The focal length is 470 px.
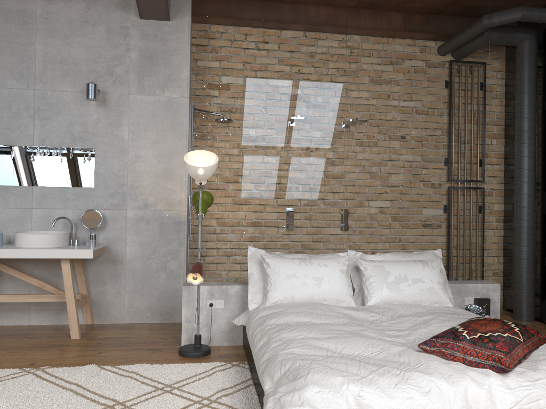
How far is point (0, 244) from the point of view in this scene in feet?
13.9

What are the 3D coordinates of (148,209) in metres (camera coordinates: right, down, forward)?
(-1.22, 0.04, 4.63)

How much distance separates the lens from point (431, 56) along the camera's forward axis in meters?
4.41

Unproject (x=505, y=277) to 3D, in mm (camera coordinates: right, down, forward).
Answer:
(2753, 869, 5605)

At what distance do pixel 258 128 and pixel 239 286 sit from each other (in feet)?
4.52

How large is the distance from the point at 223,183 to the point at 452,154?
7.08 ft

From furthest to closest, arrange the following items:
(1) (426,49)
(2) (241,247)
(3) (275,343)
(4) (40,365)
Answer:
(1) (426,49) > (2) (241,247) > (4) (40,365) > (3) (275,343)

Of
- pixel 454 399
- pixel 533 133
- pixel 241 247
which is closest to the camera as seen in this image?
pixel 454 399

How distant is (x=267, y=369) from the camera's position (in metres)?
2.42

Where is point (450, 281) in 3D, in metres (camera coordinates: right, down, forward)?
(1.62, 0.71, 4.33)

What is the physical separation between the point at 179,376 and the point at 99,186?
2.21 metres

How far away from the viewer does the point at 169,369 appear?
3.26 meters

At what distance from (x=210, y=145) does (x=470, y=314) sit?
8.11 ft

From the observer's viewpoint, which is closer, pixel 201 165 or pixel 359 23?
pixel 201 165

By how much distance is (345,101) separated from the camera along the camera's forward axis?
4.28 m

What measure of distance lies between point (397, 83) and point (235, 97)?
1.50 m

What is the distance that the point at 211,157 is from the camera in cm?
368

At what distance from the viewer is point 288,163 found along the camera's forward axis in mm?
4201

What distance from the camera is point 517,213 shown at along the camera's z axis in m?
5.01

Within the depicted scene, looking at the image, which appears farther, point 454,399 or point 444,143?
point 444,143

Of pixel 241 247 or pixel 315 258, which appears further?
pixel 241 247

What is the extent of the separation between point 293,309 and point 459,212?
81.0 inches

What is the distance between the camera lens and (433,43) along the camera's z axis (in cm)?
441
